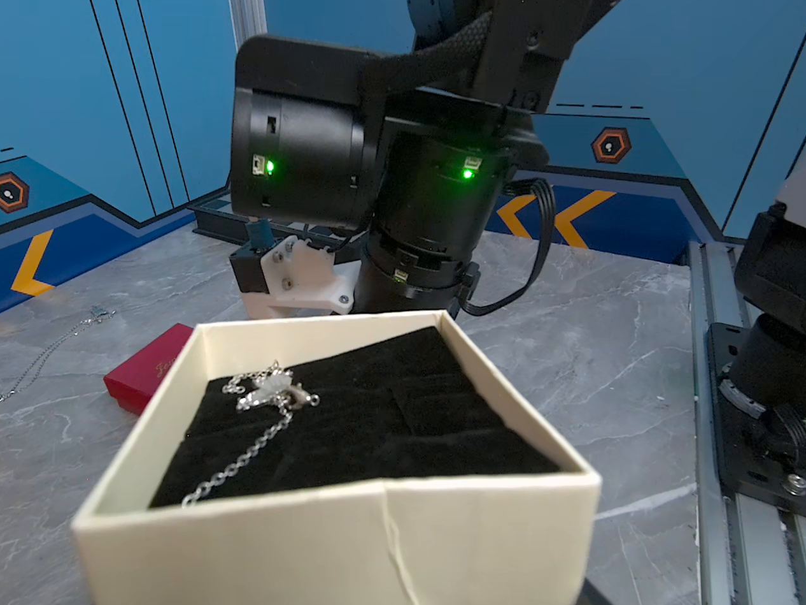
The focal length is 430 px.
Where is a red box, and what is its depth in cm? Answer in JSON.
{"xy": [134, 378], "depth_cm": 35.6}
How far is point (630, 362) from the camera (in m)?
0.397
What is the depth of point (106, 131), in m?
0.622
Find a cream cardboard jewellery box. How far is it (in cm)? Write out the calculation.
Location: (367, 564)
Edges: (77, 514), (574, 450)
Apparent span = sqrt((574 - 77)^2 + (514 - 450)^2) = 501 px
Real span: about 7.8 cm
Depth = focal length * real span / apparent span = 430 * 7.8 / 501 = 6.7 cm
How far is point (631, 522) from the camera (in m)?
0.276
